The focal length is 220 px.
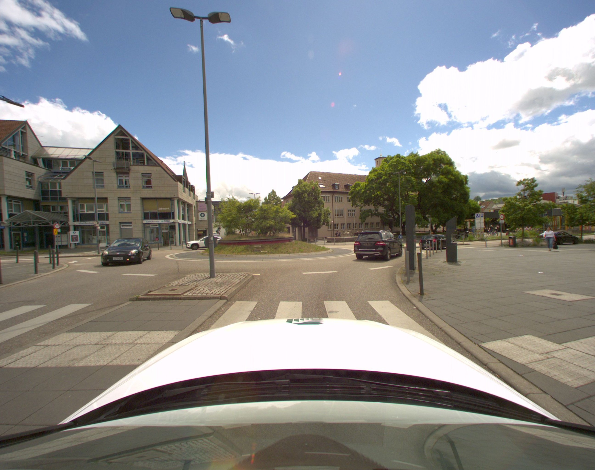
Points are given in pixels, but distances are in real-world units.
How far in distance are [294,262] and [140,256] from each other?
8603mm

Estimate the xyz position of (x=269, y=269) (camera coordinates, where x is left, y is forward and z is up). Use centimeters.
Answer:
(140, 981, -155)

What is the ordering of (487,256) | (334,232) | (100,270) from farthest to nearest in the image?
(334,232) → (487,256) → (100,270)

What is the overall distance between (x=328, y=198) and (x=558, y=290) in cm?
5092

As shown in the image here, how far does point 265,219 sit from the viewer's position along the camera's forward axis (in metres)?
20.3

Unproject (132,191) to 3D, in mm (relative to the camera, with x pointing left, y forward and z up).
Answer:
(23326, 30661, 5768)

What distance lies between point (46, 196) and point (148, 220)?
43.3 ft

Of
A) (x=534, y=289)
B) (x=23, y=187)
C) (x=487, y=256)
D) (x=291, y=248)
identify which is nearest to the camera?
(x=534, y=289)

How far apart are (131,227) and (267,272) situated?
1225 inches

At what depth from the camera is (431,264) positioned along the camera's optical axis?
10.1 m

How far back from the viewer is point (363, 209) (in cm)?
5446

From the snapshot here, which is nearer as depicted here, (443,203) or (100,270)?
(100,270)

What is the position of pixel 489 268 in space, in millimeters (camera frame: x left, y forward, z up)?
(-7244, 8590, -1340)

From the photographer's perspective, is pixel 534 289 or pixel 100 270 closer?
pixel 534 289

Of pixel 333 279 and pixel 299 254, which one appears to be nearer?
pixel 333 279

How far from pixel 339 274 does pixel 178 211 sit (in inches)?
1322

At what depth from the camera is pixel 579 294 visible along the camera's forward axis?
15.9ft

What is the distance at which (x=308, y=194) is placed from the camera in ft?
146

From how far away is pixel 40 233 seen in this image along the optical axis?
30.1 metres

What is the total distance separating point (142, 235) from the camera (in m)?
31.5

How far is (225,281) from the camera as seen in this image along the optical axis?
22.1 ft

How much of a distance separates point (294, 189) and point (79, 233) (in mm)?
32965

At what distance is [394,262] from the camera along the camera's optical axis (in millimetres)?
11869
